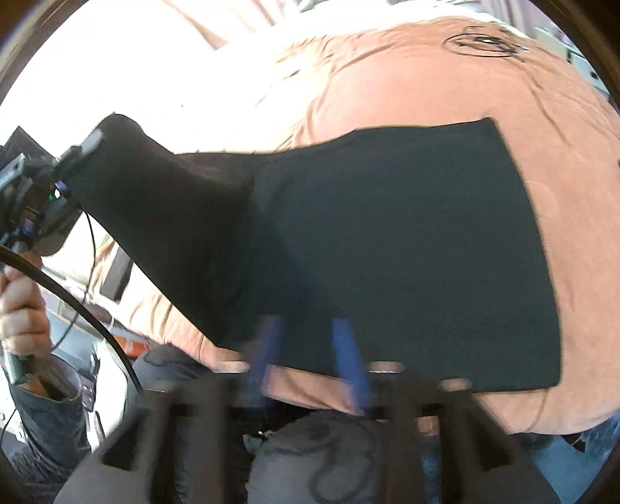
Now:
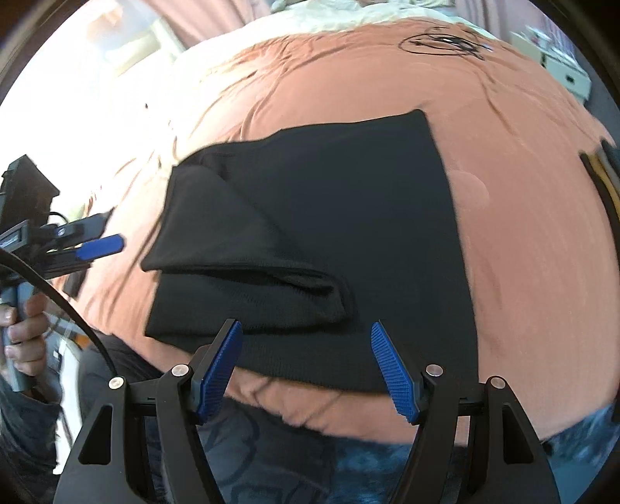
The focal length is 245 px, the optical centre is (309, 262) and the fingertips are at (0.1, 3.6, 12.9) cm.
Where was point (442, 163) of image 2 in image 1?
[519, 174]
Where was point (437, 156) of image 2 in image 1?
[514, 166]
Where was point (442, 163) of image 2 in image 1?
[519, 173]
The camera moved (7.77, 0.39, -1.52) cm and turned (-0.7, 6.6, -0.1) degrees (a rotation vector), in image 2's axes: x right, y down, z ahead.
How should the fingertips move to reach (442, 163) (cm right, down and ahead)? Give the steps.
Same point in image 1: (519, 174)
Lens distortion: too large to triangulate
Depth by eye: about 24.6 cm
Right of the camera: about 16.1 cm
Down from the camera: about -12.0 cm
From the fingertips = (right, down, depth) - fingertips = (16.1, -12.0, 24.6) - (0.1, 3.6, 12.9) = (16.0, -15.6, 11.7) cm
Between the fingers? no
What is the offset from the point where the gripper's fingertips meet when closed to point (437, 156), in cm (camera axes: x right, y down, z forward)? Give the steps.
Same point in image 1: (514, 166)
Lens distortion: too large to triangulate
Depth by eye: about 25.1 cm
Right of the camera: about 15.9 cm
Down from the camera: about -13.1 cm
From the fingertips = (right, down, depth) - fingertips = (15.9, -13.1, 25.1) - (0.1, 3.6, 12.9) = (15.8, -16.7, 12.2) cm
Between the fingers? no
